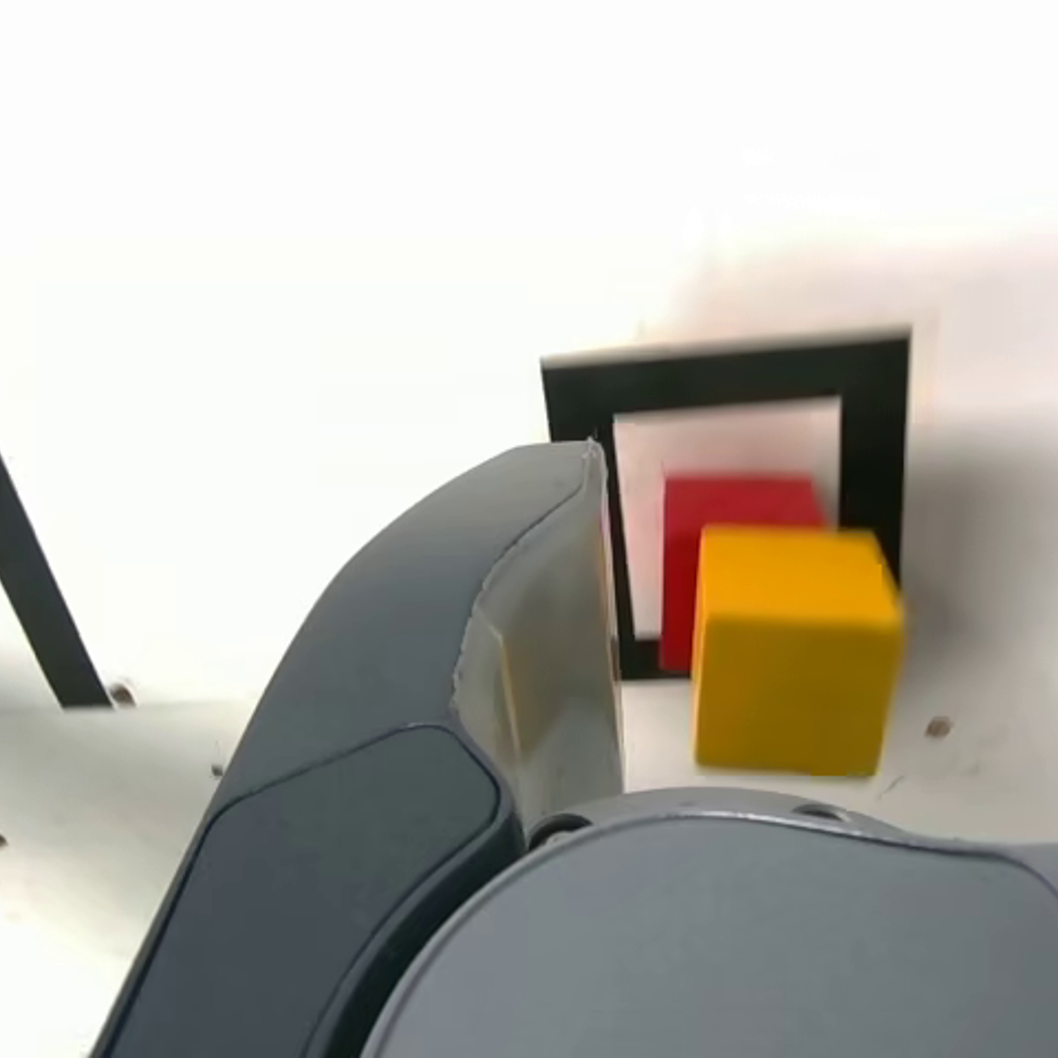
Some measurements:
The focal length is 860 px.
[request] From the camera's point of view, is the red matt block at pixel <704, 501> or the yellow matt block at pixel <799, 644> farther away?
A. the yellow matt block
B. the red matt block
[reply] B.
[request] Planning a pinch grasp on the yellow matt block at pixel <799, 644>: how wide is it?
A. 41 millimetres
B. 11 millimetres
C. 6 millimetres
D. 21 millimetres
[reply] A.
